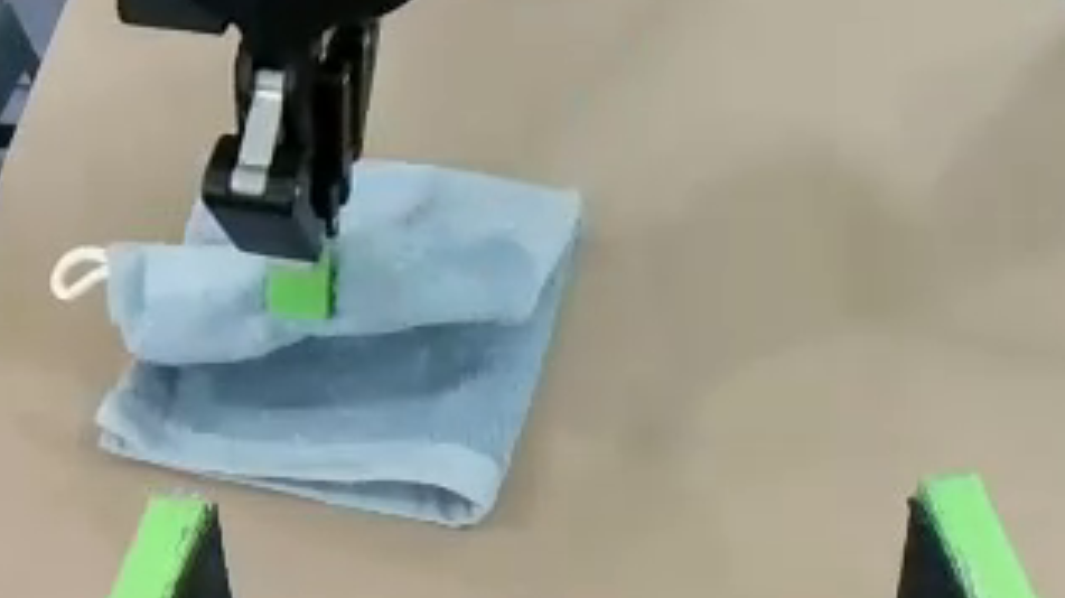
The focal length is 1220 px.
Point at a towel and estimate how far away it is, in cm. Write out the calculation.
Position in the image: (377, 408)
Edge pixels: (110, 282), (542, 365)
Size in pixels = √((542 − 110)² + (365 − 282)²) = 440 px
Real size ≈ 17.9 cm
Distance = focal length × real size / size in pixels = 1220 × 17.9 / 440 = 49.6 cm
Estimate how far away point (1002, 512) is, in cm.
45.7
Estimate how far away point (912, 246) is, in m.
0.56
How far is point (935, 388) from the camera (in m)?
0.50
